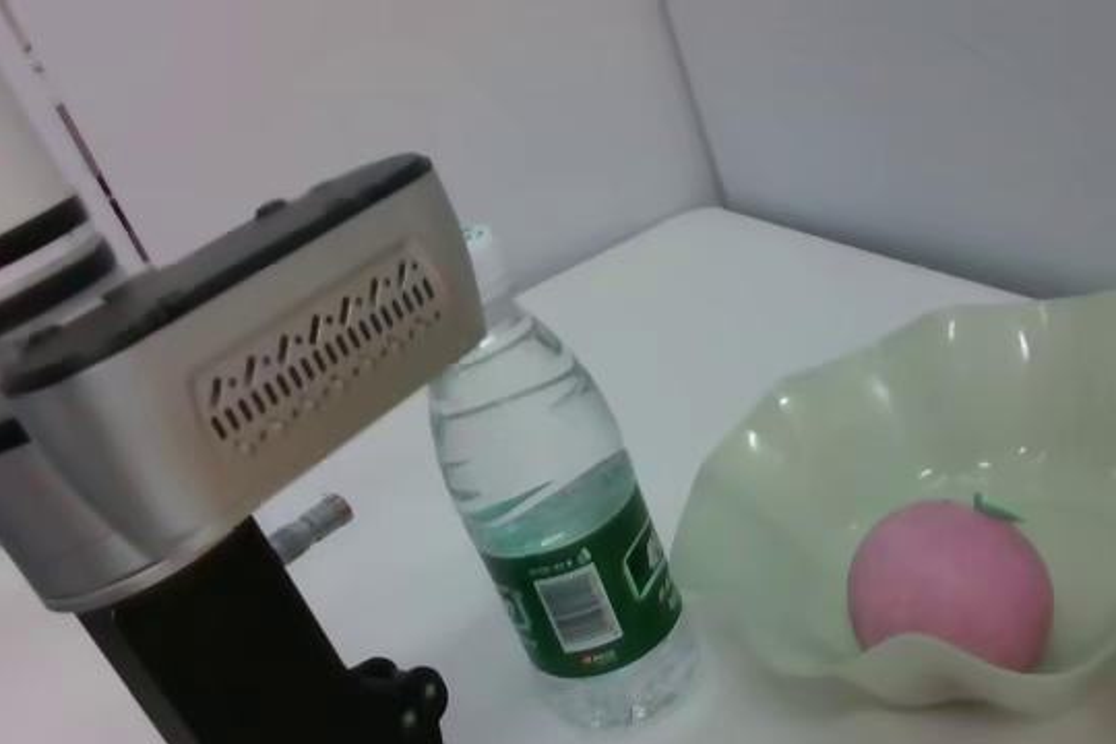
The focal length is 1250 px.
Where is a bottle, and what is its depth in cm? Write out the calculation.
Location: (556, 548)
Opposite edges: (462, 518), (622, 441)
Size in the image = √((622 − 462)² + (518 − 441)²) = 178 px
Actual size ≈ 5.8 cm
Depth = focal length × actual size ÷ size in the image = 1250 × 5.8 ÷ 178 = 40.7 cm
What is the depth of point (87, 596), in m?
0.26
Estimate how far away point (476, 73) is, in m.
0.81
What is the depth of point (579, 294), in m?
0.83
